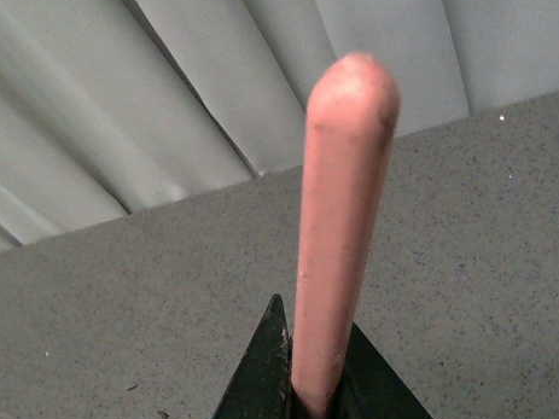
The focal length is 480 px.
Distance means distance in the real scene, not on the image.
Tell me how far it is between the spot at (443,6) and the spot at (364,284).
That's roughly 23.2 centimeters.
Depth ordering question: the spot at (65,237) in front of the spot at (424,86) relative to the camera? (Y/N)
N.
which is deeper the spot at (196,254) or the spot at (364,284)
I think the spot at (196,254).
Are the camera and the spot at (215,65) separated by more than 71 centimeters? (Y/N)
N.
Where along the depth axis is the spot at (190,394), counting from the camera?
40.7 centimeters or so.
